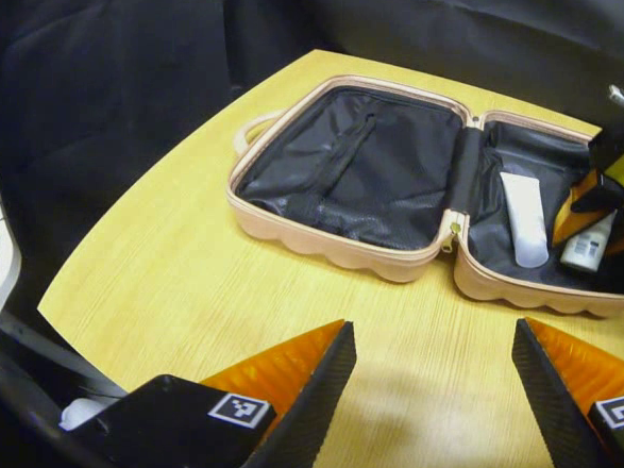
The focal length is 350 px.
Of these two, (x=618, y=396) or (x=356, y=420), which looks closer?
(x=618, y=396)

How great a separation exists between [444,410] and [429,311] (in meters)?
0.108

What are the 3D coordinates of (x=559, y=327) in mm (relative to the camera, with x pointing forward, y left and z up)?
(258, -231, -118)

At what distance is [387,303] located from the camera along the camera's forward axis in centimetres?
30.2

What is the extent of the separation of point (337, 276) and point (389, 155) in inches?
6.53

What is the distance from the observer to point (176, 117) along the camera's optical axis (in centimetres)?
70.5

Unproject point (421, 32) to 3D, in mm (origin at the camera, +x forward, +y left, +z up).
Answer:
(506, -175, 431)

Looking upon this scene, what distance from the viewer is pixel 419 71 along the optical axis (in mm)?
584

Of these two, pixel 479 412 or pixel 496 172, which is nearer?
pixel 479 412

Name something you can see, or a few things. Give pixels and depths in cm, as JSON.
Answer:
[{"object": "white tube", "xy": [524, 219], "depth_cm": 30.9}, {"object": "round wooden desk", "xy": [189, 298], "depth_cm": 30.8}, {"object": "suitcase", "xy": [360, 251], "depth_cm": 29.1}]

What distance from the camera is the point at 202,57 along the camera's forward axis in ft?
2.058

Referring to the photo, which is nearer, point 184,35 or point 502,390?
point 502,390

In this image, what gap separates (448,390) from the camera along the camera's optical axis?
0.246 meters

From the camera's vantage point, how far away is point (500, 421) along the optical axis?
220 mm

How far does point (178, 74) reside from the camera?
62.7 centimetres

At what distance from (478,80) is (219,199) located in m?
0.536

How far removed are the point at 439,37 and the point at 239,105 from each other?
393 mm

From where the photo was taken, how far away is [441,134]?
0.384m
